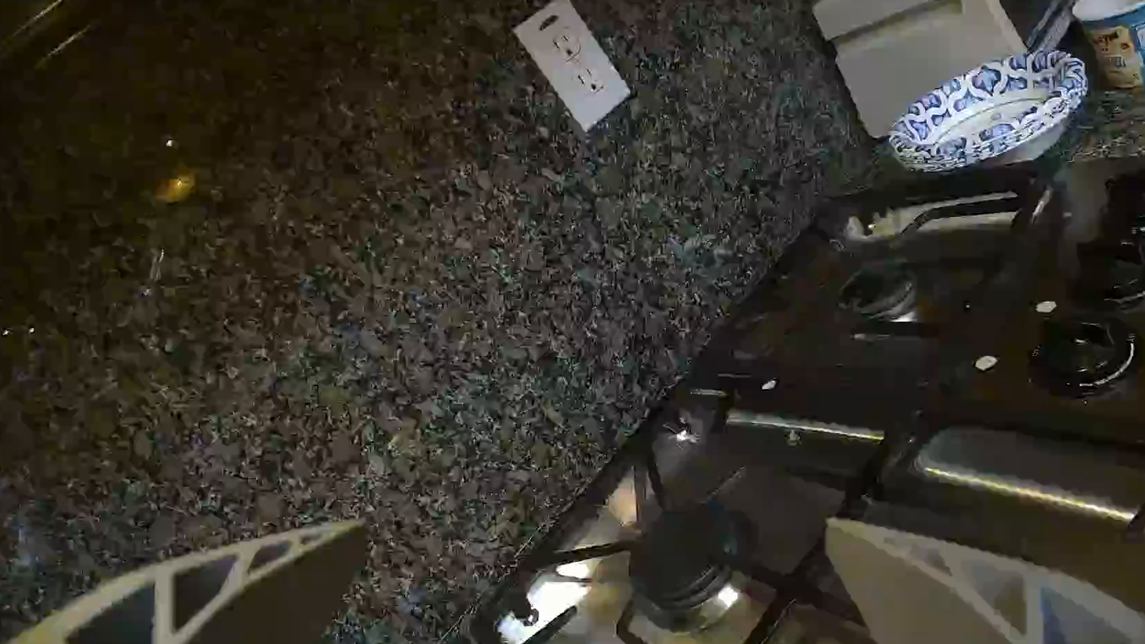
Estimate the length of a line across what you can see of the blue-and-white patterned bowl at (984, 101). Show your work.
Physical span ≈ 17.9 cm
Opposite edges: (891, 148), (1085, 74)
Span in pixels = √((1085 − 891)² + (148 − 74)²) = 208 px
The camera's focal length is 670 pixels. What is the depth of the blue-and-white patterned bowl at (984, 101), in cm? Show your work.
Distance = focal length × physical span ÷ span in pixels = 670 × 17.9 ÷ 208 = 57.7 cm
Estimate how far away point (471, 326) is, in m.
0.58
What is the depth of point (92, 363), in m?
0.43
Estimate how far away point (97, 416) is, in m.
0.44
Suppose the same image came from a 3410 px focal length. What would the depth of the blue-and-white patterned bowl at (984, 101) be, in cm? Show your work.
Distance = focal length × physical span ÷ span in pixels = 3410 × 17.9 ÷ 208 = 293.5 cm
